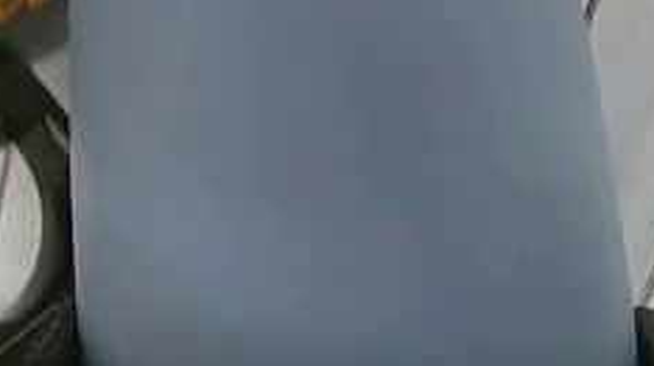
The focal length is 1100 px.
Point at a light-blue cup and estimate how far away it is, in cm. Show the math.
Pixel: (361, 359)
Opposite edges: (84, 335), (626, 281)
Apparent span = sqrt((626 - 84)^2 + (335 - 281)^2) = 545 px
Actual span ≈ 6.2 cm
Depth = focal length * actual span / apparent span = 1100 * 6.2 / 545 = 12.5 cm
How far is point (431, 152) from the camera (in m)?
0.120
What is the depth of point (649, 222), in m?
0.235
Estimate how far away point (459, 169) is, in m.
0.120
